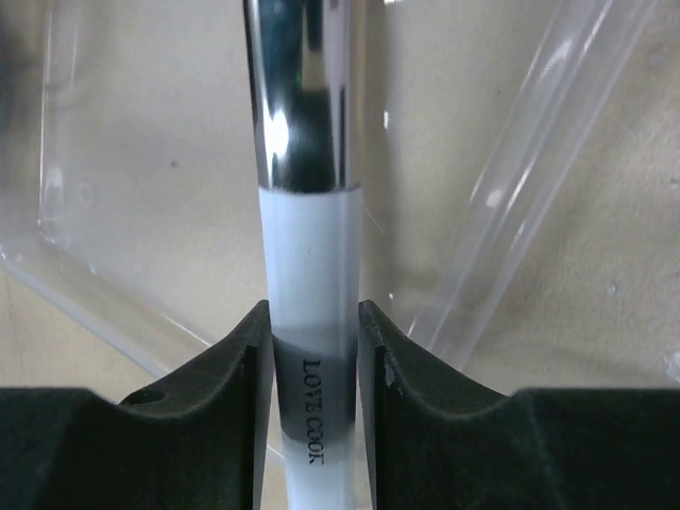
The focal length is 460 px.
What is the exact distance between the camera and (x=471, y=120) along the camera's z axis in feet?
0.454

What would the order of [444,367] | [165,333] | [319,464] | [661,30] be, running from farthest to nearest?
[165,333]
[319,464]
[661,30]
[444,367]

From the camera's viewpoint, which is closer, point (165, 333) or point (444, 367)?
point (444, 367)

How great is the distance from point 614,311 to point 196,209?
0.521 feet

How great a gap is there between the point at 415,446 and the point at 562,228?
0.097 metres

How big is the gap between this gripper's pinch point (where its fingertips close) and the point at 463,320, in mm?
50

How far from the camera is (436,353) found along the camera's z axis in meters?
0.163

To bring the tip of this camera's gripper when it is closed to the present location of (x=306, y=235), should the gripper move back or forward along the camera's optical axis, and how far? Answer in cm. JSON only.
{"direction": "back", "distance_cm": 4.2}

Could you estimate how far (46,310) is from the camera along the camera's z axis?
0.272 metres

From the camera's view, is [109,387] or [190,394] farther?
[109,387]

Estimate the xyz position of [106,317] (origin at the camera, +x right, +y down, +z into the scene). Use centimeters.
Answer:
(-12.9, 3.4, 24.6)

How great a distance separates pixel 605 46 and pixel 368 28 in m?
0.066

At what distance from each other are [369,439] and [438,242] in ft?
0.225

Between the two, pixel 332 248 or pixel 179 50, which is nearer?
pixel 332 248

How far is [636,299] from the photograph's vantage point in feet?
0.431

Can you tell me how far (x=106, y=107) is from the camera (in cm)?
20.4

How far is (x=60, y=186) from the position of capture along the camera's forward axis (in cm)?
23.5

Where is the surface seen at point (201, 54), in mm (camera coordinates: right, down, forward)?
(-53, -77, 174)

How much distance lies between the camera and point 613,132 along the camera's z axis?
4.86 inches

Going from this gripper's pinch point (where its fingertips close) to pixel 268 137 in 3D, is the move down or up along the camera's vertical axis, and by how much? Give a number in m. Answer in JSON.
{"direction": "up", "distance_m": 0.044}

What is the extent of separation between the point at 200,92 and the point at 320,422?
13.2cm

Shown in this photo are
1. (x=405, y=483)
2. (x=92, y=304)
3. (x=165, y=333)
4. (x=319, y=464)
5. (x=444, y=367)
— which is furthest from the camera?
(x=92, y=304)

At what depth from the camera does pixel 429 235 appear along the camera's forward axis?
0.502 feet

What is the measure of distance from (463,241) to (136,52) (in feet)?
0.505

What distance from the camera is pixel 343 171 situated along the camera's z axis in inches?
4.11

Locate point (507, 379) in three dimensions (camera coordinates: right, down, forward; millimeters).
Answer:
(56, 42, 154)

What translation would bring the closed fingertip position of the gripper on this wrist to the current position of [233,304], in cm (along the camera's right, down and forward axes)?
(-3.9, 0.4, 5.1)
